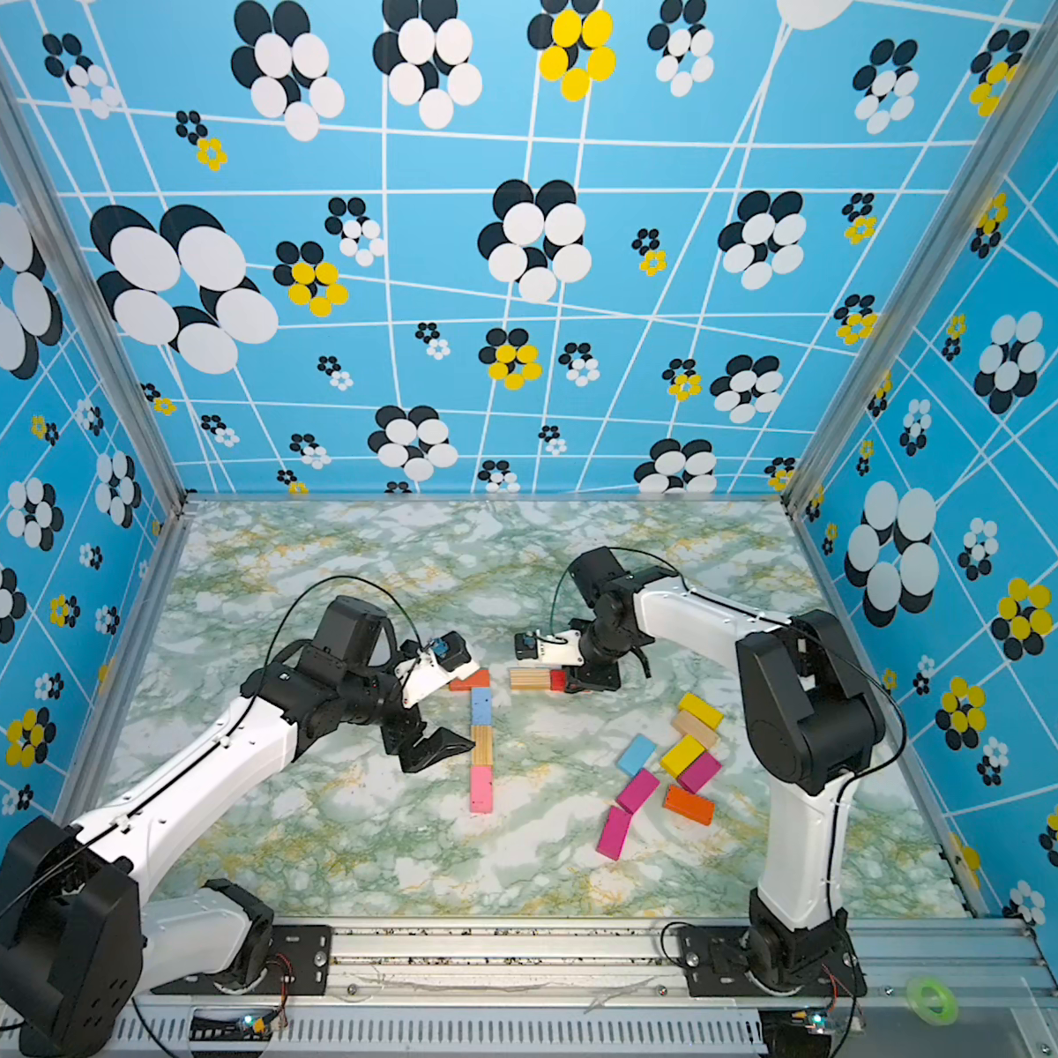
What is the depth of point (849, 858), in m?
0.82
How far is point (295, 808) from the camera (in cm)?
87.0
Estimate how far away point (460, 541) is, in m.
1.17
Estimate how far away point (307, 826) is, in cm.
85.3
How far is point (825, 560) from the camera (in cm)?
118.3
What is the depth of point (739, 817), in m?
0.86
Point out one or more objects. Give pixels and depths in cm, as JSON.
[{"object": "pink block", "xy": [480, 778], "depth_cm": 88.5}, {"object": "orange block", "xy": [675, 798], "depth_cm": 87.9}, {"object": "natural wood block", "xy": [685, 724], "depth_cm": 93.3}]
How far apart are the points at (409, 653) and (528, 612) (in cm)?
36.5
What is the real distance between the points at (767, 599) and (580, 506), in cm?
35.5
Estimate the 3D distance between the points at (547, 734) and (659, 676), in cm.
20.5
